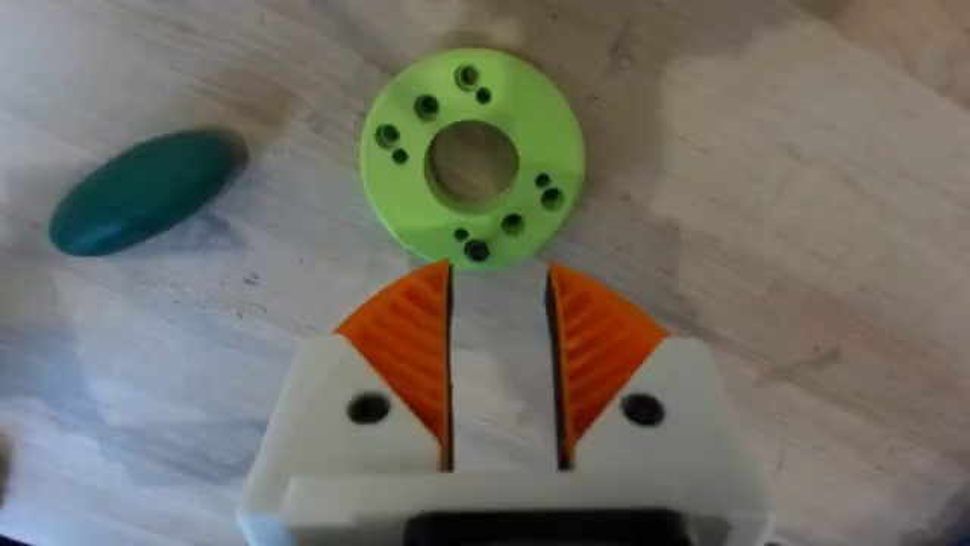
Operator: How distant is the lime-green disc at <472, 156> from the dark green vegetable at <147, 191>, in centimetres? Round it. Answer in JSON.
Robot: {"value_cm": 13}
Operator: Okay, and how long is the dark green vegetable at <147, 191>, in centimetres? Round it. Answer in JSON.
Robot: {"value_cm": 9}
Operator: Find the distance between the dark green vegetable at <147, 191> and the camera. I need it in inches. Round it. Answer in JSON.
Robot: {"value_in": 9}
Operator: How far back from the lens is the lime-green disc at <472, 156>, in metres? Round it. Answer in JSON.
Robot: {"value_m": 0.23}
